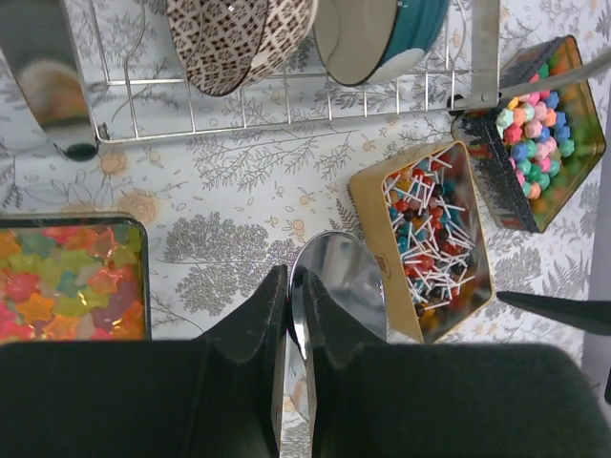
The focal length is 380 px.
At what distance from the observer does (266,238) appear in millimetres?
342

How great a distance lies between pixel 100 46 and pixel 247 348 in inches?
10.85

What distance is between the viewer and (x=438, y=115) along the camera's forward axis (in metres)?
0.418

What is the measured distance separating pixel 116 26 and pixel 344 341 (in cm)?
29.1

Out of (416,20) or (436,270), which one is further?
(436,270)

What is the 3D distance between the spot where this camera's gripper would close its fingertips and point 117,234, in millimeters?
176

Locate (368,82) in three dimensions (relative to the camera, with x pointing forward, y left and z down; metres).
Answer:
(0.260, -0.049, -0.105)

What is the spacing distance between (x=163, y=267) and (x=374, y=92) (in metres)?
0.262

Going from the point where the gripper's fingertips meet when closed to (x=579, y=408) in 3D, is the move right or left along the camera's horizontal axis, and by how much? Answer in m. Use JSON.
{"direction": "right", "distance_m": 0.024}

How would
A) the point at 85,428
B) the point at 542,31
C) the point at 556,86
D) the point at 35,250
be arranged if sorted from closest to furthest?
the point at 85,428 < the point at 35,250 < the point at 556,86 < the point at 542,31

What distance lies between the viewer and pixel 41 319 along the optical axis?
257mm

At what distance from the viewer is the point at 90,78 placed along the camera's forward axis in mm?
264

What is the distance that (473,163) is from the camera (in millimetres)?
440

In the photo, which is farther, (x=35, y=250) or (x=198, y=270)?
(x=198, y=270)

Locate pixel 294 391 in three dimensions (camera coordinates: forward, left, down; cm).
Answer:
(37.7, 0.3, 16.1)

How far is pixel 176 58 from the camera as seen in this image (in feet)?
0.942

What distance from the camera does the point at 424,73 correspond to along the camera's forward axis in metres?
0.377

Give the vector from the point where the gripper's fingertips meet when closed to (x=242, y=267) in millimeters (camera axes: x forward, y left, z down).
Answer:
(185, 48, 13)

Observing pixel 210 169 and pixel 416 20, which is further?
pixel 210 169

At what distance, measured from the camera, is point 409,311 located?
0.377 meters

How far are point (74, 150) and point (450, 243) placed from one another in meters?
0.373

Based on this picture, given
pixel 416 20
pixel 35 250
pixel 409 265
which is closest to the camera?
pixel 416 20

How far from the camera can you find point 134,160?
0.930 ft

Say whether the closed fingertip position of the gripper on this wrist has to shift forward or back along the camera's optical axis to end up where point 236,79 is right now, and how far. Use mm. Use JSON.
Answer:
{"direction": "forward", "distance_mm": 85}

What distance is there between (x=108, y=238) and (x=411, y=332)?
0.301m

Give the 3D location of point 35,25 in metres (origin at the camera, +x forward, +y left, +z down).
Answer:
(0.105, 0.075, -0.059)

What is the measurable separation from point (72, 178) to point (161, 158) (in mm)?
64
